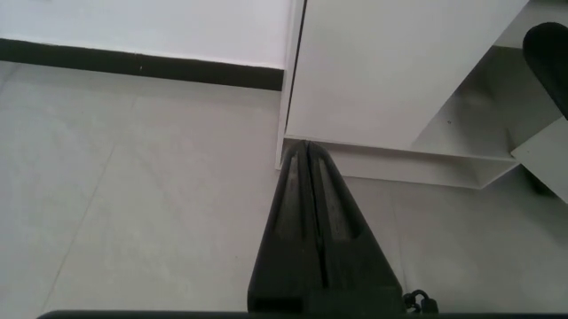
camera depth of the spot at 86,156 - 67.8 cm
camera depth of the spot at 382,89 - 47.7 cm
camera depth of the spot at 530,224 - 71.7 cm
camera depth of the spot at 327,61 - 43.7 cm
camera depth of the spot at 238,291 - 56.6 cm
camera depth of the spot at 393,88 - 47.4 cm
depth of the spot at 210,190 - 67.0 cm
